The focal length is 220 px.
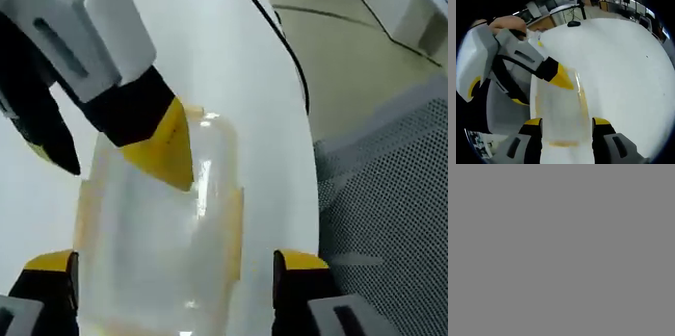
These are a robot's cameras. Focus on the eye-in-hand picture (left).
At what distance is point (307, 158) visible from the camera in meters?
0.229

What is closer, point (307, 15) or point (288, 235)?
point (288, 235)

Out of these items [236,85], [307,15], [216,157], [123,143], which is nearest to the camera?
[123,143]

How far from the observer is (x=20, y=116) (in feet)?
0.281

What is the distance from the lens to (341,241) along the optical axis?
0.210 metres

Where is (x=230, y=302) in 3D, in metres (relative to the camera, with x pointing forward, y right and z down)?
(0.186, 0.012, 0.130)

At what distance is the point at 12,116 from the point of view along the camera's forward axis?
0.085m

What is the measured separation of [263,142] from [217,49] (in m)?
0.147

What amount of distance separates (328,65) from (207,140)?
140.0 cm

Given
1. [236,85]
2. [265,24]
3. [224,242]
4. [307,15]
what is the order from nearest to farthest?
[224,242], [236,85], [265,24], [307,15]

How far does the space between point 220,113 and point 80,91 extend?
200mm

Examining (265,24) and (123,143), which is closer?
(123,143)

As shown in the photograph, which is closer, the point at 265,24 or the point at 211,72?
the point at 211,72

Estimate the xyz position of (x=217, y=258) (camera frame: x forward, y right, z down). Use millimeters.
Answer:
(199, -3, 86)

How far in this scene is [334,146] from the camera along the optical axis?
21.8 cm

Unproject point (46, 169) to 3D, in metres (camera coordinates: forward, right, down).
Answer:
(0.216, -0.226, 0.006)

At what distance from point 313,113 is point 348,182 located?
1.037m

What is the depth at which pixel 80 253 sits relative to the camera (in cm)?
19.1

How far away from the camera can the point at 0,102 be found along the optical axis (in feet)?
0.248

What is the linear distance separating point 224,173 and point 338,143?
127mm

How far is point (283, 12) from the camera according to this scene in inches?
54.18

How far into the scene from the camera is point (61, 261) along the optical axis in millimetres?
69

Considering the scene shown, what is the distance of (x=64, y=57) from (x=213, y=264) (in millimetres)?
200
